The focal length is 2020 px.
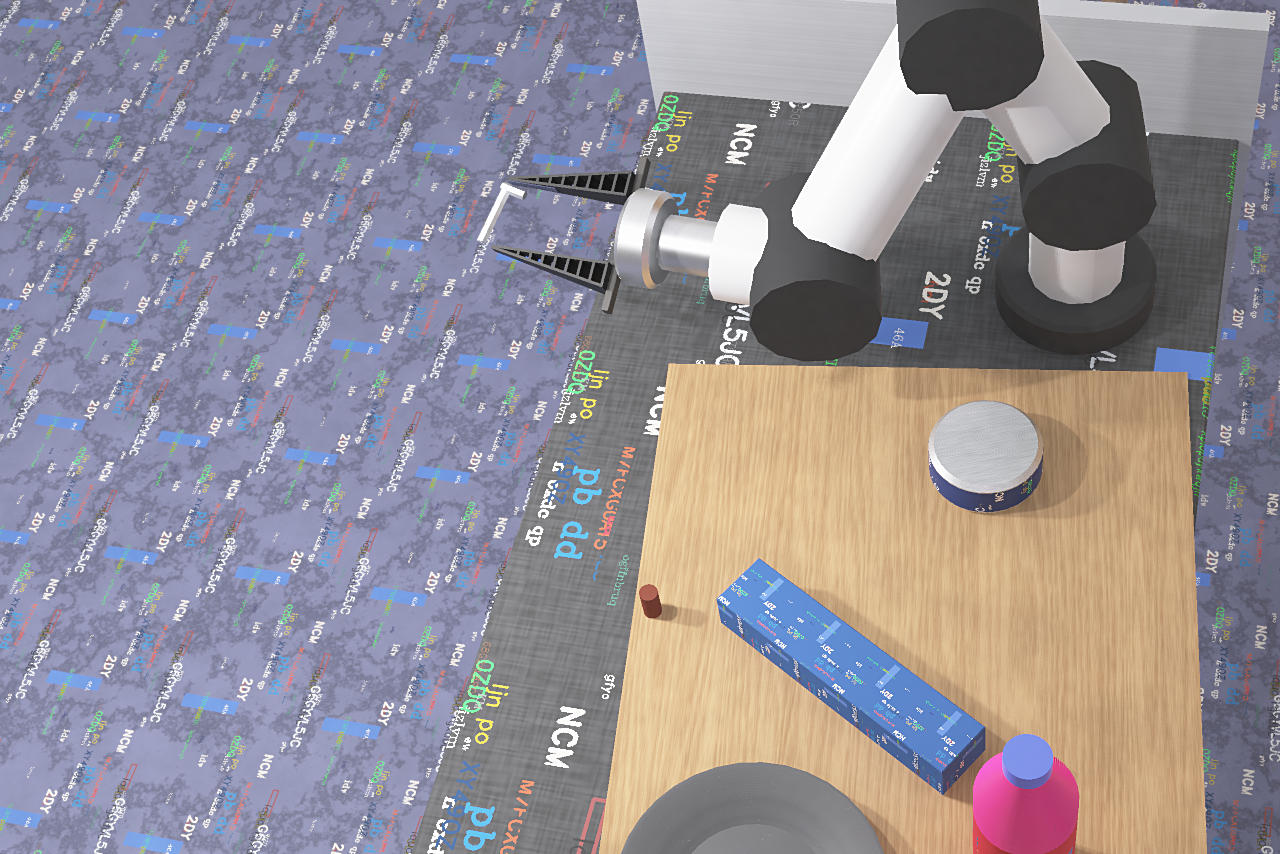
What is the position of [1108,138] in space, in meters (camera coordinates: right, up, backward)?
(0.334, 0.206, -1.445)

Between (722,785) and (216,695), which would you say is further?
(216,695)

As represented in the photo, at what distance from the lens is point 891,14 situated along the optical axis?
1685 millimetres

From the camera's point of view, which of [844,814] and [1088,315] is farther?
[1088,315]

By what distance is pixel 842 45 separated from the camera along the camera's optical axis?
172.7cm

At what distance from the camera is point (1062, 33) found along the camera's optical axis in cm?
165.5

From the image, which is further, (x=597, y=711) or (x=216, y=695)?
(x=216, y=695)

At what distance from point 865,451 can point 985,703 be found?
0.235m

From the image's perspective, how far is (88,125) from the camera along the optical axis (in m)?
2.800

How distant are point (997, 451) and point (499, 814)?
453 mm

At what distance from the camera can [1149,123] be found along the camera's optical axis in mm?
1713

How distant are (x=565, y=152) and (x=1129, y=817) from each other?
1.491 metres

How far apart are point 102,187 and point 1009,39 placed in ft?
5.554

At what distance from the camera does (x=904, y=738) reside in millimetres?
1380

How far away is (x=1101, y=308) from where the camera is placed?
1575mm

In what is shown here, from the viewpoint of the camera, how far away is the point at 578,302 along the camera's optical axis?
2.495 meters

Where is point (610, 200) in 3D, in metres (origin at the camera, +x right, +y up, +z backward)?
(-0.023, 0.174, -1.557)
